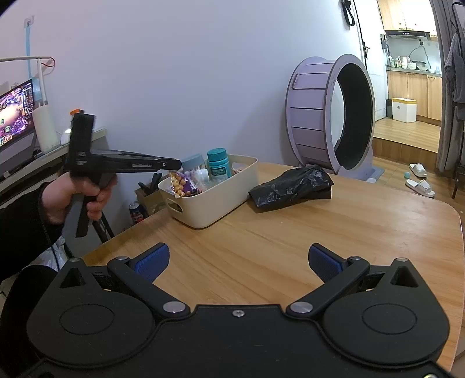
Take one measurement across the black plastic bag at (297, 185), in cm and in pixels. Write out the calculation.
Physical span ~ 15.5 cm
Opposite edges: (249, 194), (331, 180)
Span in pixels = sqrt((331 - 249)**2 + (194 - 180)**2) = 83 px
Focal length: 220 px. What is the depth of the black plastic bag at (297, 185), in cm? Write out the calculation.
Distance from the camera = focal length * physical span / span in pixels = 220 * 15.5 / 83 = 41.1 cm
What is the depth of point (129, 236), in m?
0.39
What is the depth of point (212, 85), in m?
0.97
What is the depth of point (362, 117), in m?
1.42
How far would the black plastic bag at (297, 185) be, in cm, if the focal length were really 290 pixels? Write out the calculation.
Distance from the camera = focal length * physical span / span in pixels = 290 * 15.5 / 83 = 54.2 cm
